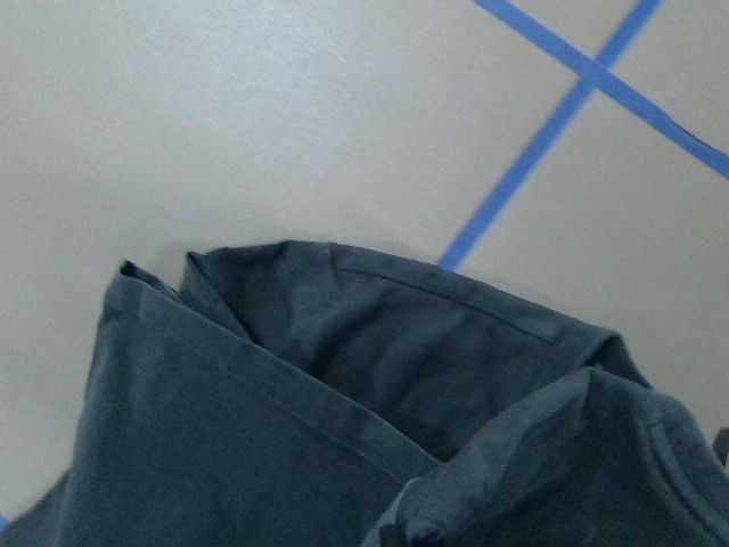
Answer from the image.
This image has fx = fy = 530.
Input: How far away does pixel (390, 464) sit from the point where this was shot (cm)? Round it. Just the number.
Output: 27
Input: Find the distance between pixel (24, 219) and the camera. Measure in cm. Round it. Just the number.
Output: 30
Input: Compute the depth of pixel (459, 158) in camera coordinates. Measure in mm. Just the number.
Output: 276
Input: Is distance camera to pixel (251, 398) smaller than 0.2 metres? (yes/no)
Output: No
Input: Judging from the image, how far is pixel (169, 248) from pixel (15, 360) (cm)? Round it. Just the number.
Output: 11
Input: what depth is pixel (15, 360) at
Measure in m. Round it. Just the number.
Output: 0.30
